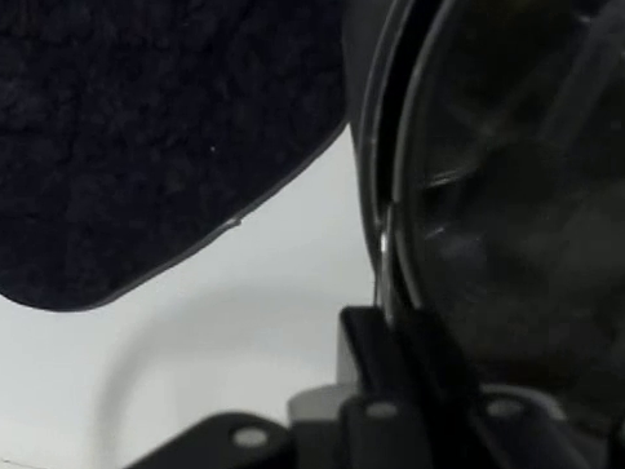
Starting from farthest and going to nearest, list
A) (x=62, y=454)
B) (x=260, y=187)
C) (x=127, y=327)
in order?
(x=62, y=454), (x=127, y=327), (x=260, y=187)

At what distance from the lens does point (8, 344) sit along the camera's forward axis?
0.353m

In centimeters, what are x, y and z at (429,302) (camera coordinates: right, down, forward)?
(2.4, 1.4, 19.7)

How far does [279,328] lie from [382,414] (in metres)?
0.229

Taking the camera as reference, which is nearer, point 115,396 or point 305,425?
point 305,425

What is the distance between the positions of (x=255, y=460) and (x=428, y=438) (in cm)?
2.3

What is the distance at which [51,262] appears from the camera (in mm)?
328

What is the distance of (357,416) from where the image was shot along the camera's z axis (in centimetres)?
12.7

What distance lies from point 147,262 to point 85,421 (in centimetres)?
8.4

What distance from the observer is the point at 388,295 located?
0.584 ft

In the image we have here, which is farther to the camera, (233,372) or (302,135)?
(233,372)

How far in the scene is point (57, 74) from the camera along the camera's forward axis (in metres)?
0.296

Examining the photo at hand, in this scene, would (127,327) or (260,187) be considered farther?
(127,327)

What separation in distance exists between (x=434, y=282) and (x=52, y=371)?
21.0 cm

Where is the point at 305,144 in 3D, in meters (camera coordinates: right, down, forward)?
(-0.003, -0.029, 0.309)

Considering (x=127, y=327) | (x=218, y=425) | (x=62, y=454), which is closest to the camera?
(x=218, y=425)

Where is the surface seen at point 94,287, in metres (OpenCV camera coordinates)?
(-0.078, 0.019, 0.334)

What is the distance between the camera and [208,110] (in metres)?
0.304

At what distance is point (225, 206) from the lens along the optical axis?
319 mm

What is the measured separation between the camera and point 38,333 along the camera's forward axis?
35.1 cm

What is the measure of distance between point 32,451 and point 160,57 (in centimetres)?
17.9

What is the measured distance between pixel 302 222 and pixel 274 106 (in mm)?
49

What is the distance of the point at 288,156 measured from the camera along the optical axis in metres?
0.312
